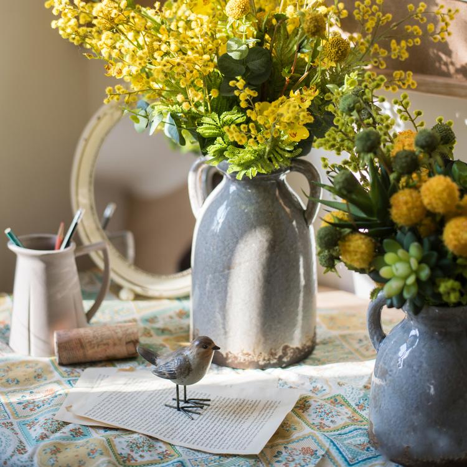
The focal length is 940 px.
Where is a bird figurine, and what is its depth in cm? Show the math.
Position in the image: (183, 370)
Edge pixels: (182, 347), (190, 418)
Size in pixels = √((190 - 182)² + (418 - 347)²) = 71 px
True size ≈ 6.5 cm
Depth = focal length · true size / size in pixels = 940 · 6.5 / 71 = 86.1 cm
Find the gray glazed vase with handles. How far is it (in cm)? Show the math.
Position in the image: (253, 266)
Edge pixels: (246, 177), (261, 367)
Size in pixels = √((261 - 246)² + (367 - 177)²) = 191 px
True size ≈ 19.2 cm
Depth = focal length · true size / size in pixels = 940 · 19.2 / 191 = 94.5 cm
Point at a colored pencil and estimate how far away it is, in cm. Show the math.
Position in the image: (71, 229)
Edge pixels: (62, 249), (81, 209)
Size in pixels = √((81 - 62)² + (249 - 209)²) = 44 px
True size ≈ 4.7 cm
Depth = focal length · true size / size in pixels = 940 · 4.7 / 44 = 100.4 cm
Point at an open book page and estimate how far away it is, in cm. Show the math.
Position in the image: (207, 429)
Edge pixels: (74, 405), (283, 418)
Size in pixels = √((283 - 74)² + (418 - 405)²) = 209 px
True size ≈ 19.5 cm
Depth = focal length · true size / size in pixels = 940 · 19.5 / 209 = 87.7 cm
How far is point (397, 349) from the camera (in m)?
0.79
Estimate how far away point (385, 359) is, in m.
0.79
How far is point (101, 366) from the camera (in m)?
0.97
